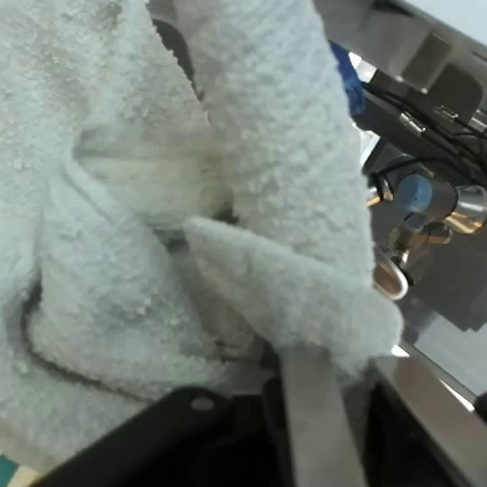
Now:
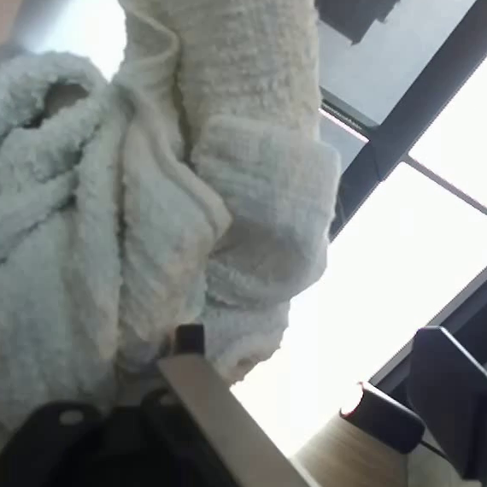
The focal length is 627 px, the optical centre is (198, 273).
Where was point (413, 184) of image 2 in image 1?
out of view
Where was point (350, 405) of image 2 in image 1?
out of view
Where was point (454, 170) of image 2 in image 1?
out of view
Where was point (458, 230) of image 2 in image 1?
out of view
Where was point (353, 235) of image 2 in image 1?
out of view
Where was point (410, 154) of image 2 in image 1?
out of view
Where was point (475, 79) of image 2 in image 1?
out of view
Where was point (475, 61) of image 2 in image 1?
out of view
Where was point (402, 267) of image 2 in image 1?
out of view
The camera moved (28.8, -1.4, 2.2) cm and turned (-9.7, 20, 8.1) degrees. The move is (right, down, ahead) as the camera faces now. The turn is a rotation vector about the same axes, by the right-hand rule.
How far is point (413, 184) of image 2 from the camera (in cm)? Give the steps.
Match in image 1: out of view, so can't triangulate
Depth by eye ≈ 315.7 cm
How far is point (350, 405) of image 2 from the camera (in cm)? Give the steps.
Match in image 1: out of view, so can't triangulate
Depth by eye ≈ 208.3 cm
